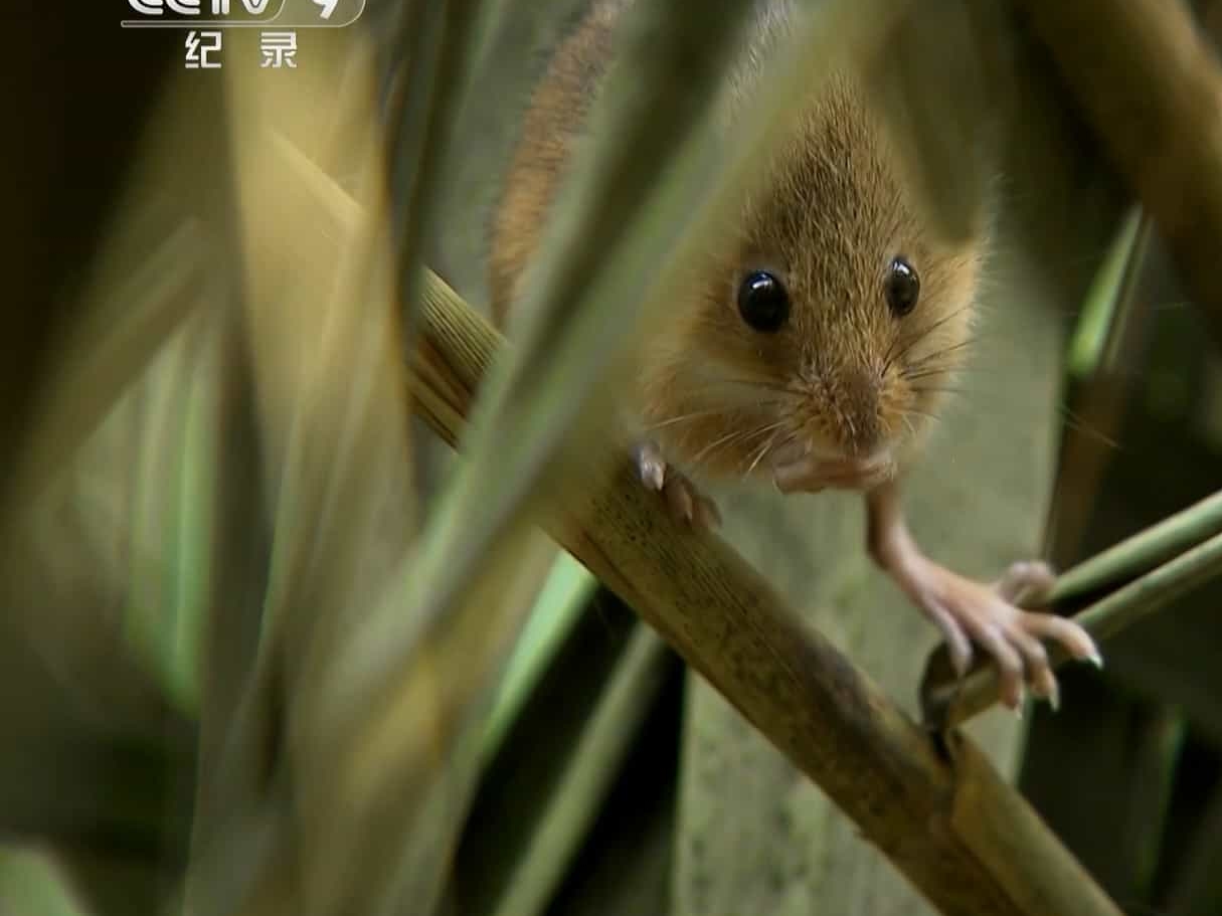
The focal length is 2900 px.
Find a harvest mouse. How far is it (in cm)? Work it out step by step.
Location: (798, 334)
Endpoints: (583, 21), (1053, 699)
Span in pixels = sqrt((1053 - 583)**2 + (699 - 21)**2) = 825 px
Physical span ~ 4.3 cm
Distance from the camera = focal length * physical span / span in pixels = 2900 * 4.3 / 825 = 15.1 cm
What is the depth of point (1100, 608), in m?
0.12
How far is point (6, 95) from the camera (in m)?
0.09
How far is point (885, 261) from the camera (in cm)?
15.4
